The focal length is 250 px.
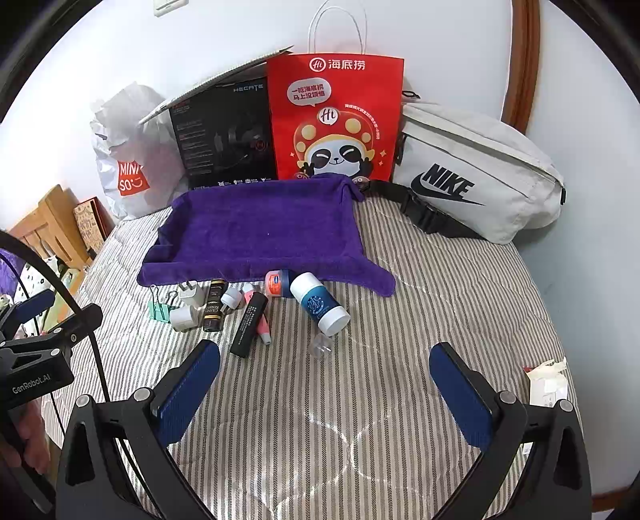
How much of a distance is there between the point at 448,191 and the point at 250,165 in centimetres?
38.3

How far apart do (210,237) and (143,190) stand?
21.3cm

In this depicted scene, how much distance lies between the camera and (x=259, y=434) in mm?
201

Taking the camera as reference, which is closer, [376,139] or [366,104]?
[366,104]

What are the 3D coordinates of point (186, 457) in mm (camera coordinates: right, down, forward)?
(-147, 198, 173)

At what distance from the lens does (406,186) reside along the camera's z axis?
0.44 m

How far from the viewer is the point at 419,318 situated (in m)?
0.29

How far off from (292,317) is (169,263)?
199mm

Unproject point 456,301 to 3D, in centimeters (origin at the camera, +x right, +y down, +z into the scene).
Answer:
(18.1, 4.1, 30.3)

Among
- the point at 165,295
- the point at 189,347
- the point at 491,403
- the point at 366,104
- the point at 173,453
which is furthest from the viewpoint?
the point at 366,104

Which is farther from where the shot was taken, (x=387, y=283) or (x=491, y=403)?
(x=387, y=283)

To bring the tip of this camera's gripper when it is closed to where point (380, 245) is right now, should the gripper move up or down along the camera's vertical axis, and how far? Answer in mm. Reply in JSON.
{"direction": "up", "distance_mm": 76}

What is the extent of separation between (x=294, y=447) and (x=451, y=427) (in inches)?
6.46

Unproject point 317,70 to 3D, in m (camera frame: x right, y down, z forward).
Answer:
(-0.013, -0.327, 0.301)

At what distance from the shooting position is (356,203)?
1.456 feet

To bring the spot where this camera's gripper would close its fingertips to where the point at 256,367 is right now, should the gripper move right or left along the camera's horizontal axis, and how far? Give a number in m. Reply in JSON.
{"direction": "left", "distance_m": 0.077}

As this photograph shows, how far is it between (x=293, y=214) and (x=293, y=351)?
24.3 centimetres

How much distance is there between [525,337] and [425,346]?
0.17 metres

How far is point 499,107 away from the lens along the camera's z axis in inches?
14.59

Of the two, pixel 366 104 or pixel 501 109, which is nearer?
pixel 366 104

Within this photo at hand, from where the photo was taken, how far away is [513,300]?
0.30m

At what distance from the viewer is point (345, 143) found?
1.308ft

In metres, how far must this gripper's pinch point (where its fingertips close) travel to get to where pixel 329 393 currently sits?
0.14

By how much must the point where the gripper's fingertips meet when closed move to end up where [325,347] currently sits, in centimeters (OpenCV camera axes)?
(0.0, 4.9, 13.9)

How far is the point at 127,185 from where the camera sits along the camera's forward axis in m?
0.36

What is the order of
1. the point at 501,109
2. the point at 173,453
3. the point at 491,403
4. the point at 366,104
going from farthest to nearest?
1. the point at 501,109
2. the point at 366,104
3. the point at 173,453
4. the point at 491,403

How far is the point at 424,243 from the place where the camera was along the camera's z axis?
37.7cm
